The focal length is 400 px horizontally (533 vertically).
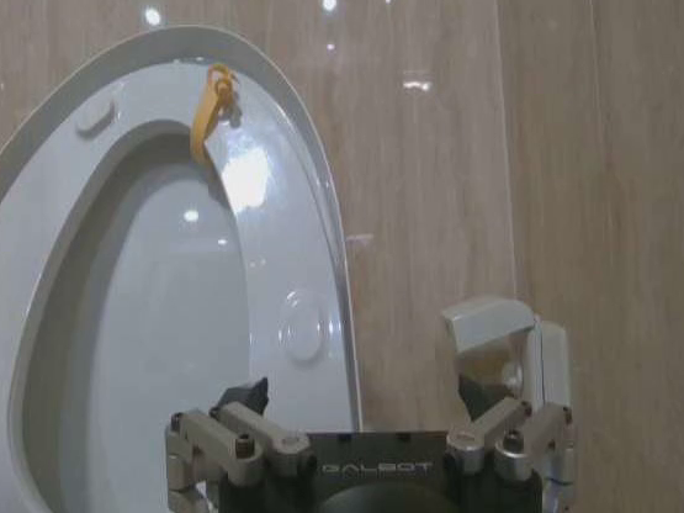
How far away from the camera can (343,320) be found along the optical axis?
317 mm

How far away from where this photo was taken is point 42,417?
365 millimetres

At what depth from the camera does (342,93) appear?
2.210ft

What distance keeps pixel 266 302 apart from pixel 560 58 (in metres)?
0.42

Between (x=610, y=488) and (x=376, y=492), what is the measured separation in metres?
0.43

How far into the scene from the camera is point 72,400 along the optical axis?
384 mm

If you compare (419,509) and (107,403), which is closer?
(419,509)

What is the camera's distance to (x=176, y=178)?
438 mm

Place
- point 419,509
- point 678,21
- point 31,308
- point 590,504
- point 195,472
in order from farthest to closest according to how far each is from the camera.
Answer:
point 590,504, point 31,308, point 678,21, point 195,472, point 419,509

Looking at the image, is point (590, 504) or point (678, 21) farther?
point (590, 504)

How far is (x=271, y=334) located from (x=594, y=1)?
1.356ft

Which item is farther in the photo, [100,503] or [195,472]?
[100,503]

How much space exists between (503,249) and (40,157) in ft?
1.99

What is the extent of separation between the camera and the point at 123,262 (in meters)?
0.42

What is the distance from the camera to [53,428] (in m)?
0.37

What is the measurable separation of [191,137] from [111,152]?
0.09m

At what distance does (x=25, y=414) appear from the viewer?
352mm

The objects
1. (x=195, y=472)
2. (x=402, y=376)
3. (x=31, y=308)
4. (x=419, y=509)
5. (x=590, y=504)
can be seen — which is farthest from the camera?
(x=402, y=376)

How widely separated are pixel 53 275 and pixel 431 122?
1.752ft

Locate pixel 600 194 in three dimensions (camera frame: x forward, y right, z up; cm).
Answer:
(41.0, 27.2, 4.9)

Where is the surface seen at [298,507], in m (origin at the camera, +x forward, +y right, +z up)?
(0.118, -0.013, -0.056)

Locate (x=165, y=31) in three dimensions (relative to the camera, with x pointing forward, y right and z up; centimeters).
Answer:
(46.9, -20.3, 19.6)

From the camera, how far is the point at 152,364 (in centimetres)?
39.8
